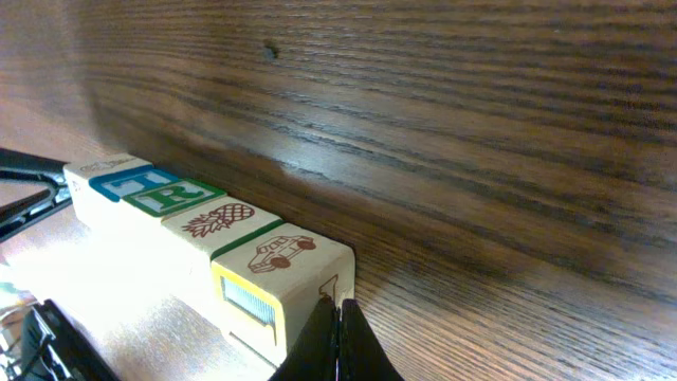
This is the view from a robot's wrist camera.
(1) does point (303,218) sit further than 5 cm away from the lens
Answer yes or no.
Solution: Yes.
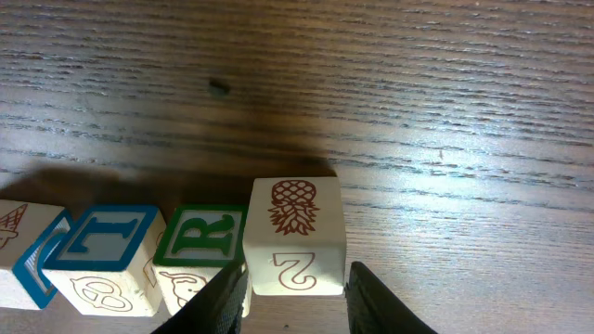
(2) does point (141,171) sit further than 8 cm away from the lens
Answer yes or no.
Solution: Yes.
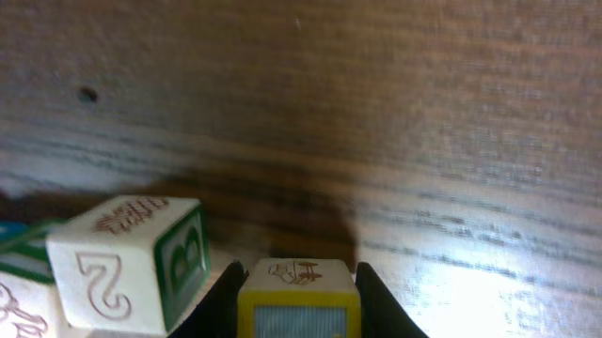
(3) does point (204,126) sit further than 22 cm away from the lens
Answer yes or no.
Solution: No.
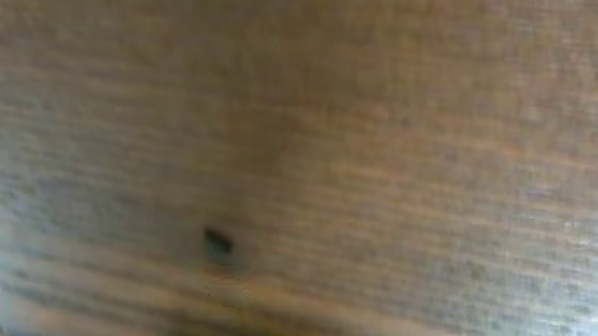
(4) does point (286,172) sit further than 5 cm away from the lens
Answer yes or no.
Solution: Yes.
